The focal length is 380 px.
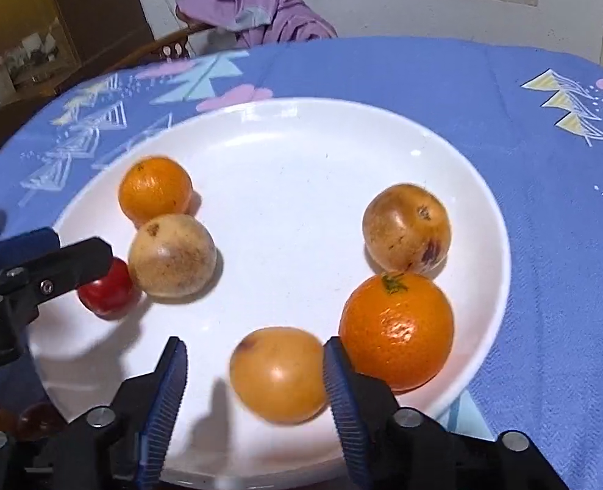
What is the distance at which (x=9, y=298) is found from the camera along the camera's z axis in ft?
0.292

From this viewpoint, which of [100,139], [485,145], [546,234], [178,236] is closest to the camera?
[178,236]

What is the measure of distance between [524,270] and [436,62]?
279mm

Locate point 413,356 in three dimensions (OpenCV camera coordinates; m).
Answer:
(0.040, 0.038, 0.123)

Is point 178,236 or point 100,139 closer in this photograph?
point 178,236

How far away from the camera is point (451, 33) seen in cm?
101.4

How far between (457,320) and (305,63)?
0.340 m

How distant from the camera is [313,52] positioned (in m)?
0.404

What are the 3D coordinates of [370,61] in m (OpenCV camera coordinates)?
(0.080, -0.201, 0.374)

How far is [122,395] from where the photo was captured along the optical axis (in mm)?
79

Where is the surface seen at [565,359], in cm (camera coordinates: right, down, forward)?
(13.3, 5.5, 14.6)

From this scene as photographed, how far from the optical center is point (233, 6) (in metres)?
0.861

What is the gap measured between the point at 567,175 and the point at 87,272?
31.4 cm

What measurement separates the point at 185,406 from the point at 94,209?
15.0cm

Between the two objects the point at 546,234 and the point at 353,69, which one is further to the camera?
the point at 353,69

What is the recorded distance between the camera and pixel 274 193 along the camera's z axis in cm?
23.9

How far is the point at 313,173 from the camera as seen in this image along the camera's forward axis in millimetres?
246

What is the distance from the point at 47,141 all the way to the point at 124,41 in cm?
90.5

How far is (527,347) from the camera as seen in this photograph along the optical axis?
0.509 feet

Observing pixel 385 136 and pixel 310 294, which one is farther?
pixel 385 136

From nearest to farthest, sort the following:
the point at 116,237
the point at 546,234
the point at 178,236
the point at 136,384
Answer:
the point at 136,384 → the point at 178,236 → the point at 546,234 → the point at 116,237

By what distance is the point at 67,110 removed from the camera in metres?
0.442

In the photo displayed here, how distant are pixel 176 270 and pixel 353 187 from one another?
0.120 m
